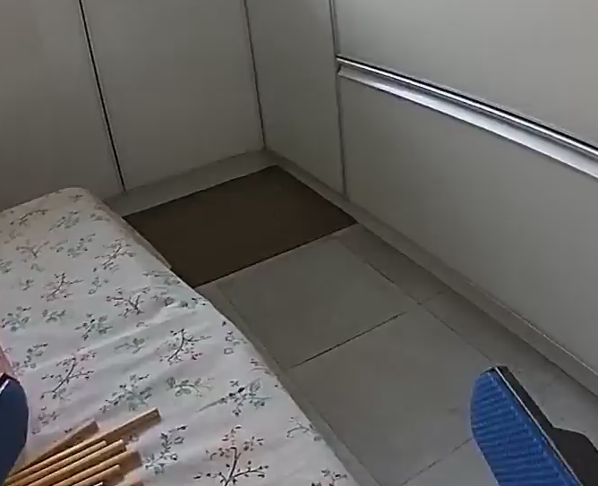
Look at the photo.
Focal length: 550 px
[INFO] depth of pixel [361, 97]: 103.3 cm
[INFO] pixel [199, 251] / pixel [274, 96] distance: 43.4 cm
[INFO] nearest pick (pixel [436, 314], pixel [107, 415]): pixel [107, 415]
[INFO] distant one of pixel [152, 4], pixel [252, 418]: pixel [152, 4]
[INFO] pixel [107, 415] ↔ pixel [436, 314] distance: 69.8 cm
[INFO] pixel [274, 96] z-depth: 135.1 cm
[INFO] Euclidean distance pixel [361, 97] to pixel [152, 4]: 55.3 cm
